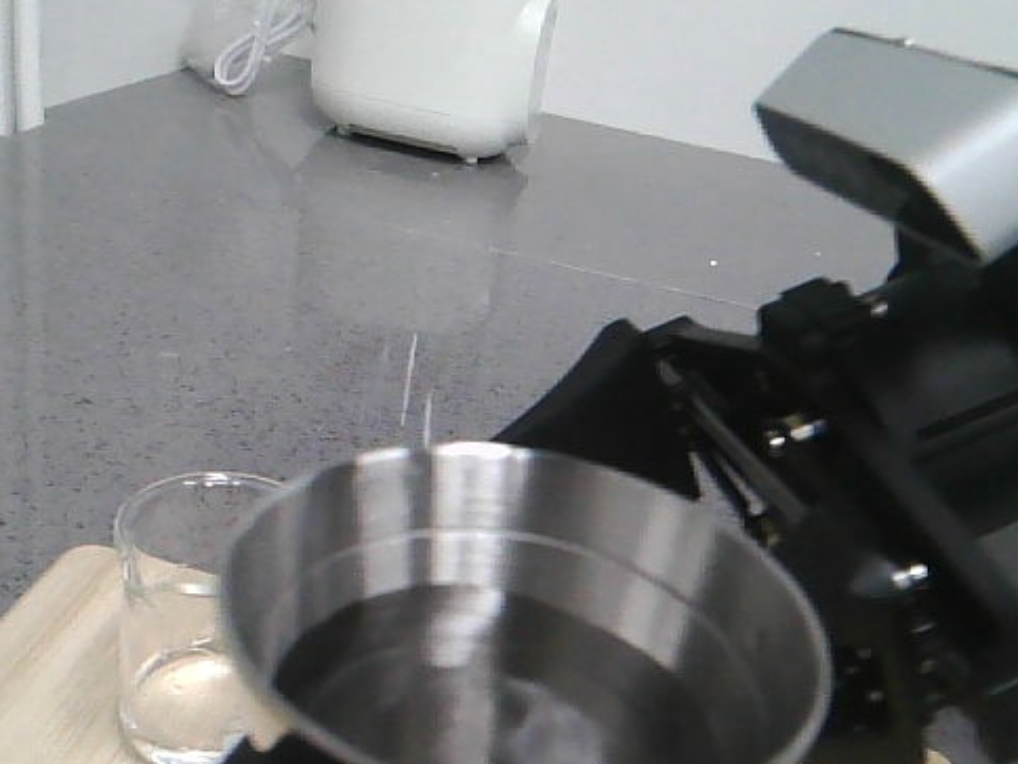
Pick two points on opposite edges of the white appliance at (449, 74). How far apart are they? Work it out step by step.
Actual size ~ 20.1 cm
Edge pixels: (312, 74), (543, 74)
Size in the image = 543 - 312 = 231 px
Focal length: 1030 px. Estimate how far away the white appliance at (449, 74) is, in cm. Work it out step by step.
Distance from the camera = focal length * actual size / size in the image = 1030 * 20.1 / 231 = 89.6 cm
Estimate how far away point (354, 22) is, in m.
0.872
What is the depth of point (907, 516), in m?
0.205
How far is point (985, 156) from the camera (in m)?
0.184
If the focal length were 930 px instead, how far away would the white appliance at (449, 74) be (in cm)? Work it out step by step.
Distance from the camera = focal length * actual size / size in the image = 930 * 20.1 / 231 = 80.9 cm
